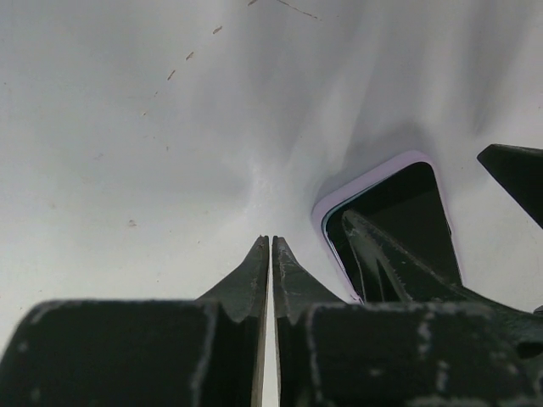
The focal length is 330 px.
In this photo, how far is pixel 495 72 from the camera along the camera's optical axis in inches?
6.86

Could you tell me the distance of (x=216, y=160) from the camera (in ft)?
0.514

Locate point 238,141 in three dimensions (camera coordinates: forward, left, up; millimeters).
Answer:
(156, 17, 31)

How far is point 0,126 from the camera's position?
0.424 ft

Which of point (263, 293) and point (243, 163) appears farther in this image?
point (243, 163)

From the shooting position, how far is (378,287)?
14.9 cm

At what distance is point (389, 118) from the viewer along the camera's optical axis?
17.0 cm

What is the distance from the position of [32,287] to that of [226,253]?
0.094m

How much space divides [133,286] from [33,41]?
0.115m

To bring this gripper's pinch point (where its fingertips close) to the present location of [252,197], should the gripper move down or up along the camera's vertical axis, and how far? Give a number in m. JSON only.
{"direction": "up", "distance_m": 0.022}

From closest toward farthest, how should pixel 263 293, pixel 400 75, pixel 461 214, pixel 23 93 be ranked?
1. pixel 263 293
2. pixel 23 93
3. pixel 400 75
4. pixel 461 214

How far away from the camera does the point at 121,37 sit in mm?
128

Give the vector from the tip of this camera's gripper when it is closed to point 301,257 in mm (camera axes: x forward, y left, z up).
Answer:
(42, -18, -12)

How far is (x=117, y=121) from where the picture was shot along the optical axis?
0.457ft

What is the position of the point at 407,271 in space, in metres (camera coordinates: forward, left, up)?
(0.120, -0.049, -0.024)

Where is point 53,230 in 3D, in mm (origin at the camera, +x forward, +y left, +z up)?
(151, 101, -11)

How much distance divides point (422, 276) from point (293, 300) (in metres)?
0.060

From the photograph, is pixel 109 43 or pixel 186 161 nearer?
pixel 109 43

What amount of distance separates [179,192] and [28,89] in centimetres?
7.0

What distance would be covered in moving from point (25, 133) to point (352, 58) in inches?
5.66

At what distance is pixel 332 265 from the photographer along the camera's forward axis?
19.9 centimetres

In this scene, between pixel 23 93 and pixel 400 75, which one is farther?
pixel 400 75

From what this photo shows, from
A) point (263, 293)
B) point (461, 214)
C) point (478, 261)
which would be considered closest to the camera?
point (263, 293)

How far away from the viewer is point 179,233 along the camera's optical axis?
16.6cm

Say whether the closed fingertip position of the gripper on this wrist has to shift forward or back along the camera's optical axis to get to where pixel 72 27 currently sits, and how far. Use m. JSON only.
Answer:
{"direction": "back", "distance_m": 0.027}

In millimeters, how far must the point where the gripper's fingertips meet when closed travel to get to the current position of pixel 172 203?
52

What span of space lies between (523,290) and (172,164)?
28.3 cm
